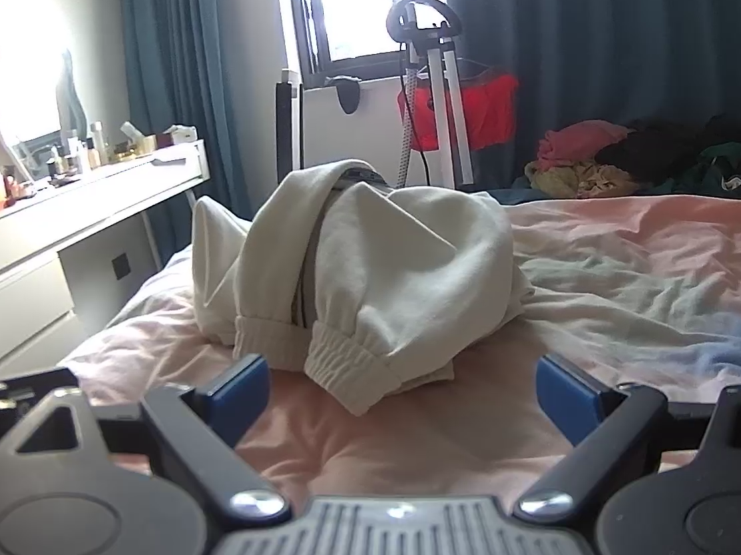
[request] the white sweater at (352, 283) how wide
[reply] I'd estimate 32.4 cm.
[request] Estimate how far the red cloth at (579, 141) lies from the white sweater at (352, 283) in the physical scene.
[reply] 123.9 cm or so.
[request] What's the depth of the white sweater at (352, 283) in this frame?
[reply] I'd estimate 38.2 cm.
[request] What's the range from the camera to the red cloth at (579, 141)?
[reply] 142.6 cm or so.
